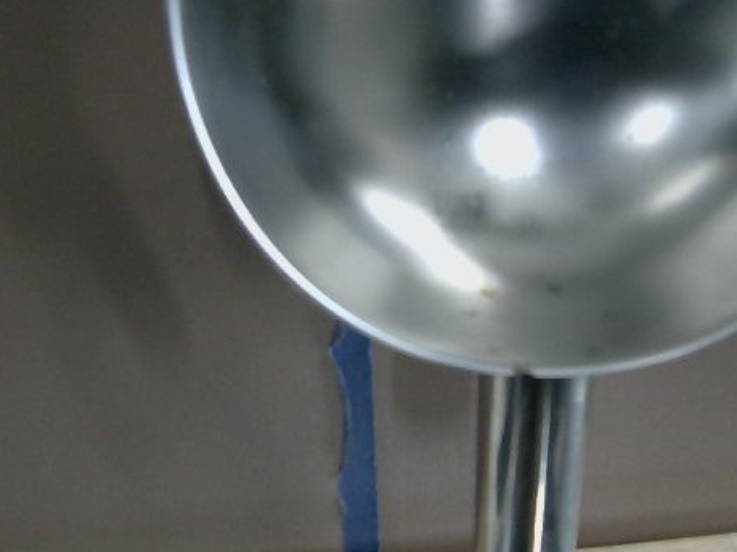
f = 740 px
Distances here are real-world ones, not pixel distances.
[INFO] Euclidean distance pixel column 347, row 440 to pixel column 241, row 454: 1.1 inches
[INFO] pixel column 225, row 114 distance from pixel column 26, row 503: 5.1 inches
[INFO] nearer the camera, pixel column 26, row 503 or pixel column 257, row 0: pixel column 257, row 0
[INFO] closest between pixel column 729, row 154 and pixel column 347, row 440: pixel column 729, row 154
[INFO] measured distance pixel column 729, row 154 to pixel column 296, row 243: 2.9 inches
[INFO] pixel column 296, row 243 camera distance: 4.6 inches
